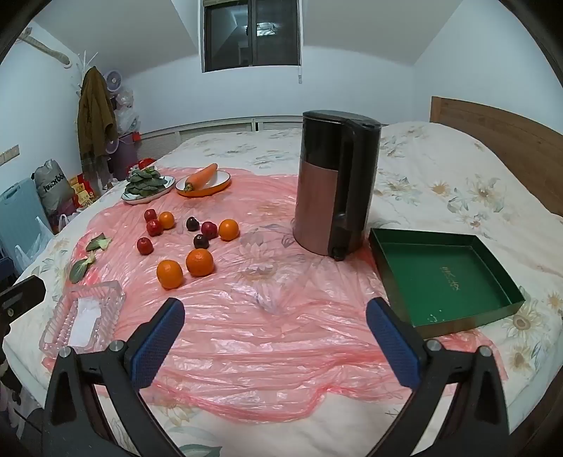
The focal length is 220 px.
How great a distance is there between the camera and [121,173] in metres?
1.75

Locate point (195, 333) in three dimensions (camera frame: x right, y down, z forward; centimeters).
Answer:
(-9.3, 11.3, 22.1)

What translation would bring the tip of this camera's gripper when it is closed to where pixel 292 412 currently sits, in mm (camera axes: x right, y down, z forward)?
(14, 125, 19)

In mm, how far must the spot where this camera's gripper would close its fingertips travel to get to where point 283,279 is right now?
182

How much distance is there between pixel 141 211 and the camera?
0.50 metres

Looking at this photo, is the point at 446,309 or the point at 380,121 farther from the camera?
the point at 380,121

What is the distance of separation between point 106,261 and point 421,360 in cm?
48.1

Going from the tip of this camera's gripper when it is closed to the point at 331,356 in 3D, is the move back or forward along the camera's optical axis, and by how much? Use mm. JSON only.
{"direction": "forward", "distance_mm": 65}

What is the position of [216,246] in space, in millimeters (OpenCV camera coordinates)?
(-107, 19, 381)

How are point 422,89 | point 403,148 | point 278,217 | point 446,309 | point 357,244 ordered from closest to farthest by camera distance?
point 446,309
point 357,244
point 278,217
point 403,148
point 422,89

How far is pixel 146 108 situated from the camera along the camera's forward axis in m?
1.70

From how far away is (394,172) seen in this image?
0.71 m

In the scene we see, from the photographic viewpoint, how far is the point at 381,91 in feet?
5.10

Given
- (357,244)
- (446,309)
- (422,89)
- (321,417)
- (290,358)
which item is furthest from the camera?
(422,89)

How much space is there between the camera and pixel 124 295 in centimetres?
27.4

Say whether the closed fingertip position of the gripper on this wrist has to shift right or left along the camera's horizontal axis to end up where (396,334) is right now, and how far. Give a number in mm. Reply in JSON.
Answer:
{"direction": "right", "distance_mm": 47}

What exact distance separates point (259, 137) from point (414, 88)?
1.73 m

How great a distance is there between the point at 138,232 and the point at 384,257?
487mm

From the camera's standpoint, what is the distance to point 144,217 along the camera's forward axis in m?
0.45

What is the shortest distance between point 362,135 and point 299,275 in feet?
0.69

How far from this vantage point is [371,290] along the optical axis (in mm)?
284

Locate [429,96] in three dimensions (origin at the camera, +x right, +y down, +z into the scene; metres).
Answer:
(1.502, -1.358, 1.376)

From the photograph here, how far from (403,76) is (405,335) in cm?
241.5

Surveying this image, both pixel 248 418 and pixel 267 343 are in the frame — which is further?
pixel 267 343

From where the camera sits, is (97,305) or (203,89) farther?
(203,89)

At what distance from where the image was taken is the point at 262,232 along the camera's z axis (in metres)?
0.41

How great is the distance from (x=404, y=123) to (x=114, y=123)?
2202 mm
